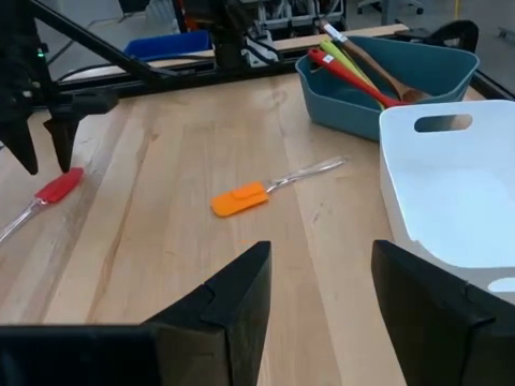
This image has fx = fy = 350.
What distance is the orange spatula at pixel <239, 201> from the camera at? [m] -> 0.375 metres.
What distance is the white bin at pixel <489, 204> from the camera at? [m] -> 0.337 metres.
Is the orange spatula at pixel <239, 201> within 0.05 metres of the gripper's line of approach? -> No.
Tell me which way, left or right, the TCP should go for the white bin at pixel <489, 204>. -> Right.
